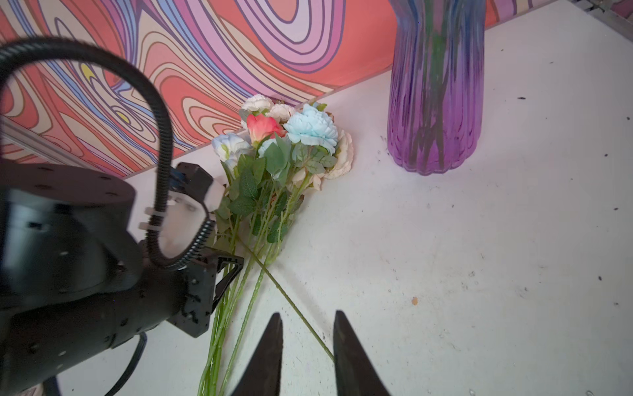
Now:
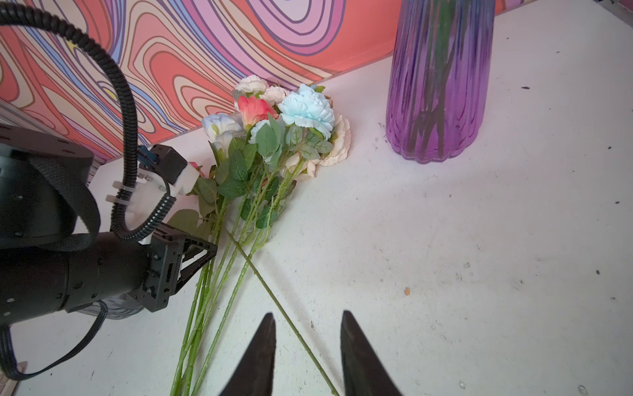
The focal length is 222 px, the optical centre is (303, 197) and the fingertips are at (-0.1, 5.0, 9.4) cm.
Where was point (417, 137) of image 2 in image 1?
[418, 151]
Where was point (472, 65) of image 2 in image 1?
[467, 82]
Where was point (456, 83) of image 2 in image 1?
[452, 98]
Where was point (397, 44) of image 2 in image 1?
[395, 63]
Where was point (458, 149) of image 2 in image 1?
[458, 160]
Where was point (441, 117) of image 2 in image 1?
[439, 131]
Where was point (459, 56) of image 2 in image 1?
[453, 76]
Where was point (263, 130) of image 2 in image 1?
[271, 149]
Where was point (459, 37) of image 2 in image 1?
[452, 61]
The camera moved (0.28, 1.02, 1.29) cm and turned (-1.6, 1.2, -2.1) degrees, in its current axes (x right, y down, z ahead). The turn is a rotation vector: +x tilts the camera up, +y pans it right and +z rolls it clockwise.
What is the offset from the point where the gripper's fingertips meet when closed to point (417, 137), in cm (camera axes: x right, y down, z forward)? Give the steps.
Match in image 1: (418, 151)
Lens distortion: small, but non-square pixels can throw off triangulation
Depth by eye ≈ 26.3 cm
Right of the camera ≈ 13.6 cm
Down from the camera ≈ -6.6 cm
From the fingertips = (right, down, depth) − fingertips = (13.6, -6.6, 26.3) − (-0.1, 5.0, 9.4) = (13.7, -11.6, 16.9) cm
Between the fingers? no
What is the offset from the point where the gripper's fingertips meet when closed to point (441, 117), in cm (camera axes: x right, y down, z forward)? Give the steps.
Match in image 1: (439, 131)
Lens distortion: small
Corrected for the turn = (439, 131) rotated by (1.6, -1.2, 2.1) degrees = (436, 130)
Disparity in y = 130 − 117 = 13 px
Pixels from centre = 130 − 197 = -67 px
Depth = (focal length × move down − pixels from centre × move ahead) ÷ disparity = (222 × 1.02 − (-67) × 1.29) ÷ 13 = (226.44 − (-86.43)) ÷ 13 = 312.87 ÷ 13 = 24.1 cm
Right of the camera ≈ 15.1 cm
Down from the camera ≈ -8.2 cm
From the fingertips = (right, down, depth) − fingertips = (15.1, -8.2, 24.1) − (-0.1, 5.0, 9.4) = (15.2, -13.2, 14.7) cm
Between the fingers? no
